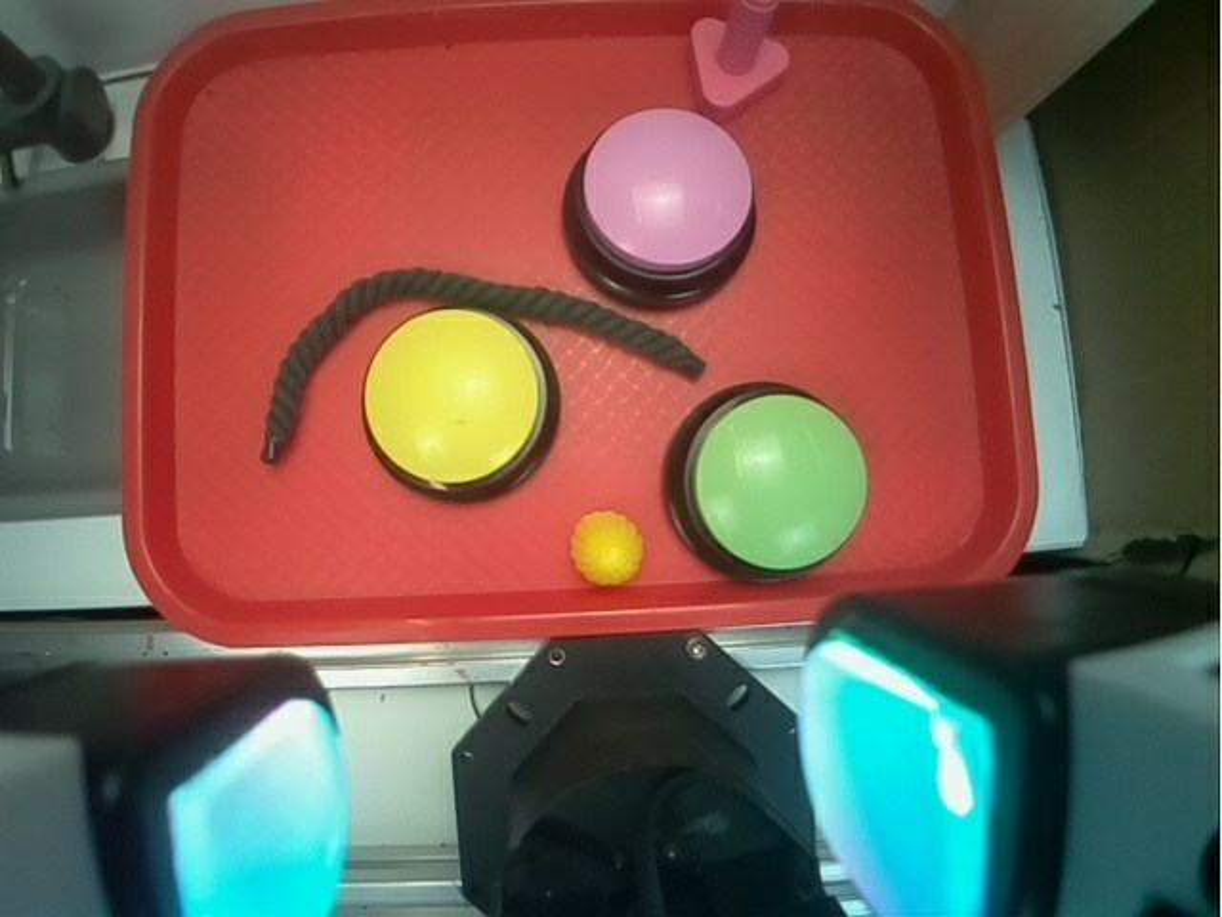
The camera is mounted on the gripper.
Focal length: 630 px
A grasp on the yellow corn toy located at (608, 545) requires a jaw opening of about 3 cm.
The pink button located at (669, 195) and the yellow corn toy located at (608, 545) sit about 15 cm from each other.
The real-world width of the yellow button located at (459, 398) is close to 7 cm.
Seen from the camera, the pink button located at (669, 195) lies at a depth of 26 cm.
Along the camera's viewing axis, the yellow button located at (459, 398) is 25 cm out.
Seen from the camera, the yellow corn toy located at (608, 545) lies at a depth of 26 cm.
